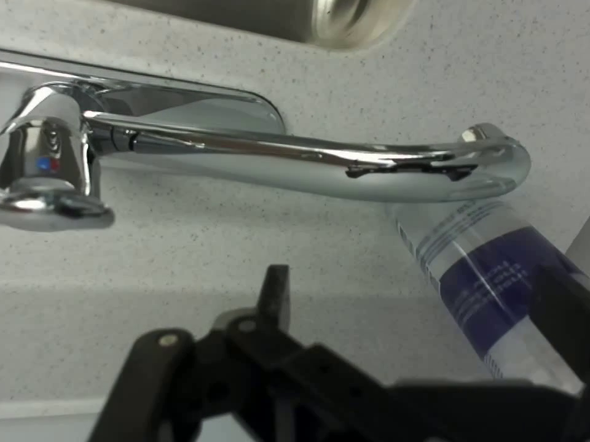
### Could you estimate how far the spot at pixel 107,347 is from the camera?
31.7 centimetres

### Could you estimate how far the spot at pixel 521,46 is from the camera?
31.1 centimetres

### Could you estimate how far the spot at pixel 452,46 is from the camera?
30.2 centimetres

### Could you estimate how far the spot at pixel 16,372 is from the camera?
28.6 centimetres

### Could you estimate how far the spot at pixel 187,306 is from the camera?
36.2 centimetres

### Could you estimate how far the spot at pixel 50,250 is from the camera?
32.9 centimetres

